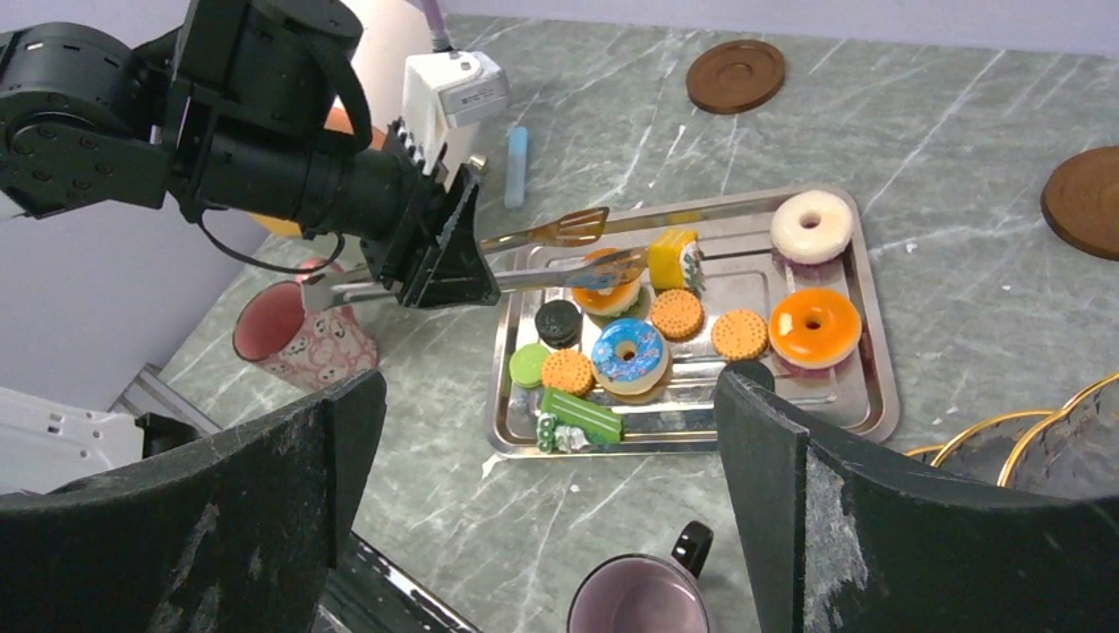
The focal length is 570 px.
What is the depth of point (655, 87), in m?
0.698
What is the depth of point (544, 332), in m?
0.558
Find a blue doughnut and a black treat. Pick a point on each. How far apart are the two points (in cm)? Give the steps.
Blue doughnut: pixel (627, 330), depth: about 51.2 cm
Black treat: pixel (557, 315), depth: about 56.6 cm
Offset across the image: about 6.5 cm
Depth offset = 56.6 - 51.2 = 5.4 cm
Total distance = sqrt(offset across the image^2 + depth offset^2) = sqrt(6.5^2 + 5.4^2) = 8.5 cm
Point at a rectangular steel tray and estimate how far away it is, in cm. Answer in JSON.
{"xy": [849, 394], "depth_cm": 45.5}
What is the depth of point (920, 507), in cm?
6.2
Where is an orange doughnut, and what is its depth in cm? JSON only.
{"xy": [813, 322], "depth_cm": 47.3}
